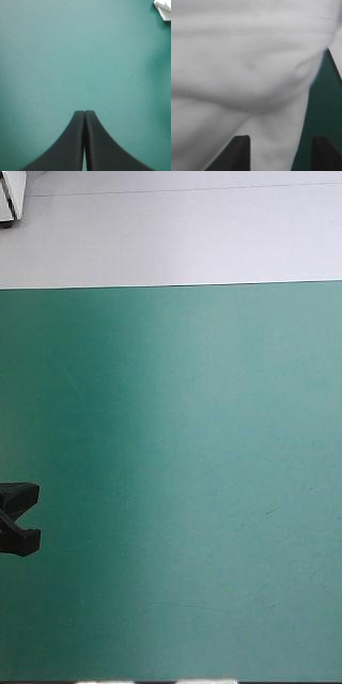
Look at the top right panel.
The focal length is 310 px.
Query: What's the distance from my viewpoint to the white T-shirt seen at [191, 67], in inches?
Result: Depth: 6.8 inches.
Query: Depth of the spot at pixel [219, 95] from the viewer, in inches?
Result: About 7.1 inches.
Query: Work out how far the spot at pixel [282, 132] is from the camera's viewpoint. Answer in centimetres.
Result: The depth is 20.5 centimetres.
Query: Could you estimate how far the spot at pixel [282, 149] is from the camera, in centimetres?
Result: Its depth is about 20.6 centimetres.
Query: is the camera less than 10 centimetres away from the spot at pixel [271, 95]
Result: Nope
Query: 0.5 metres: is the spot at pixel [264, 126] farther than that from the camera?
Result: Nope
